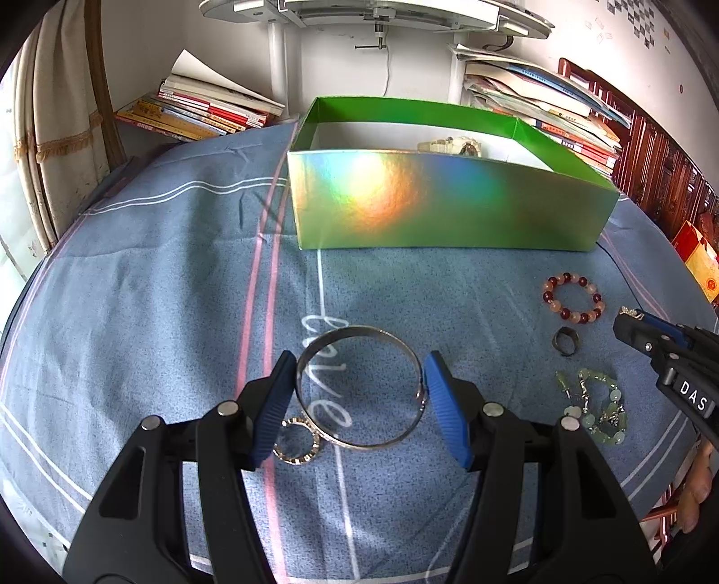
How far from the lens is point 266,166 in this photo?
0.291 meters

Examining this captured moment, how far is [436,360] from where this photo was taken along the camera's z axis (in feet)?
0.354

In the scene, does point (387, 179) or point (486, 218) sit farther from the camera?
point (486, 218)

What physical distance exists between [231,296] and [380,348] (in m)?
0.099

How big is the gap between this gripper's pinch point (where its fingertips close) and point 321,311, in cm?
4.0

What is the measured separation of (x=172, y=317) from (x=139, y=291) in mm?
54

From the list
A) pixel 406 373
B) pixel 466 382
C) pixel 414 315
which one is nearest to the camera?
pixel 466 382

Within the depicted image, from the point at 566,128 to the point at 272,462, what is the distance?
55.5 centimetres

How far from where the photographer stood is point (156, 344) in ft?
0.442

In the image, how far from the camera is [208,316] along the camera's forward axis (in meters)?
0.151

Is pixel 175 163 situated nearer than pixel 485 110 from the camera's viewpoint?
No

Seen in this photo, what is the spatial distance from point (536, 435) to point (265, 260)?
18.3 cm

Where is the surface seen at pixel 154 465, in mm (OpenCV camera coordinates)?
(-53, 47, 45)

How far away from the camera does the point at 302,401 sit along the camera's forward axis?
0.115m

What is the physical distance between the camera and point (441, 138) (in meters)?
0.311

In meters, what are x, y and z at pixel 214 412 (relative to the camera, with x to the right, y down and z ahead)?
(-0.044, 0.039, 0.069)

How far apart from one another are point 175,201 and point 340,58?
446mm

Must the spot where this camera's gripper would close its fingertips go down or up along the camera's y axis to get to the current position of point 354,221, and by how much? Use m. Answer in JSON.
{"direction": "up", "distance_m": 0.076}

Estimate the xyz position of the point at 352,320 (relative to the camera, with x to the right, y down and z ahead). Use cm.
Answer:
(-0.3, 2.0, 15.4)

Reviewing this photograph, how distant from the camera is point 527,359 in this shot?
0.136 meters

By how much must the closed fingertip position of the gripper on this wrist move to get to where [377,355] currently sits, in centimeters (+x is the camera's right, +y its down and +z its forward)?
(1.0, 0.2, 1.0)

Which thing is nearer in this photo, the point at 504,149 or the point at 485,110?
the point at 485,110

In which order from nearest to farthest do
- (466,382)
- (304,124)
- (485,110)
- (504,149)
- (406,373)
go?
(466,382)
(406,373)
(304,124)
(485,110)
(504,149)

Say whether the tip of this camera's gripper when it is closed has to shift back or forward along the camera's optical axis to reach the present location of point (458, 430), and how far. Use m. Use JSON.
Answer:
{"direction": "back", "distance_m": 0.059}

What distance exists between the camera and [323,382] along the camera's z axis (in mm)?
129

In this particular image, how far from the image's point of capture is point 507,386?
0.412ft

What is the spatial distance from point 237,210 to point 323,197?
0.377ft
